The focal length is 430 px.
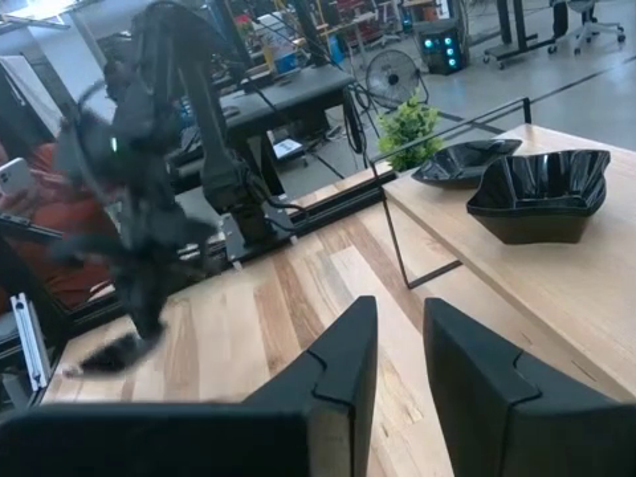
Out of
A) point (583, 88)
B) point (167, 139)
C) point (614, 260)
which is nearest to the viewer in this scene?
point (614, 260)

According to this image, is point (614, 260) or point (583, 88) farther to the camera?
point (583, 88)

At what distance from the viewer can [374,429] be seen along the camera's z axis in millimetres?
399

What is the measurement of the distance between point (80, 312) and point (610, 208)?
79.6 cm

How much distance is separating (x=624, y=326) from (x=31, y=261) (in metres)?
0.772

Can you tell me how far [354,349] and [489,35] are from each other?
17.152 feet

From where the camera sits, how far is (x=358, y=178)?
0.920 metres

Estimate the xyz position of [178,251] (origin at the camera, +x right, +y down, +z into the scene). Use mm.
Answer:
(-161, 15, 514)

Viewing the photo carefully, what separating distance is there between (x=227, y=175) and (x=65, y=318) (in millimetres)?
363

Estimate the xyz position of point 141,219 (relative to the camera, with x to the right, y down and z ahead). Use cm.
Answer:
(-19.8, -2.1, 50.0)

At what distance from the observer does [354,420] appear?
60 mm

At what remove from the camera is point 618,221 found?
289mm

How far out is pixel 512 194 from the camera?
0.321m

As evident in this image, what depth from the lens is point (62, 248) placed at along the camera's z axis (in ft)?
1.444

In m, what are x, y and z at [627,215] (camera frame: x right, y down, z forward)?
(0.224, -0.017, 0.292)

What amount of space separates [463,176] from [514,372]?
355 millimetres

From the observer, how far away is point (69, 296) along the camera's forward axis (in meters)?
0.767

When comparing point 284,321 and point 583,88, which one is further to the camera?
point 583,88

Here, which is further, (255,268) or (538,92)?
(538,92)

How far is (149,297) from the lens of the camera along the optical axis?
1.634 feet

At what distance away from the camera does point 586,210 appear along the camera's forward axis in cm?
26.1

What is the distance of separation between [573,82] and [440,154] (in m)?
3.353

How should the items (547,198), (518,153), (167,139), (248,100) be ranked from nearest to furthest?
(547,198), (518,153), (167,139), (248,100)
